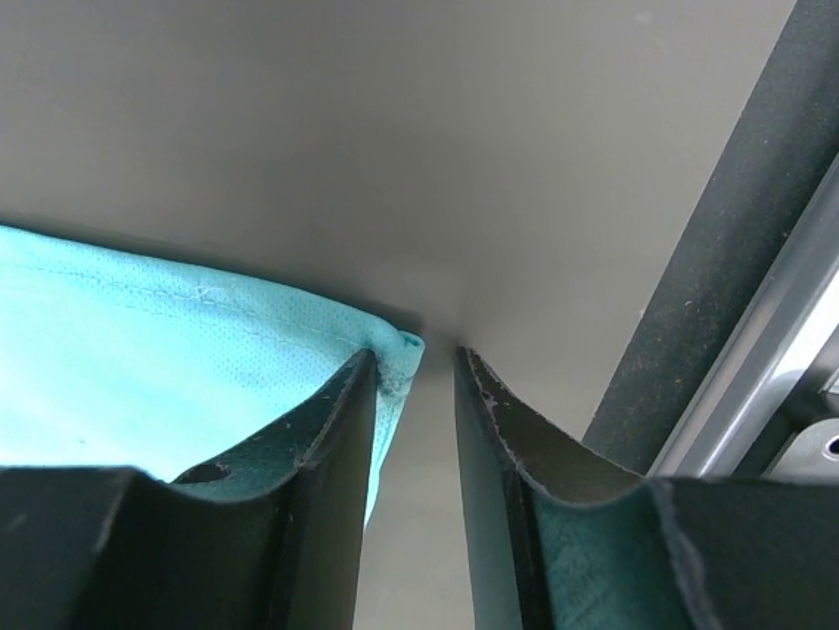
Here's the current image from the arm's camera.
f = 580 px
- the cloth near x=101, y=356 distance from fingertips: 0.08 m
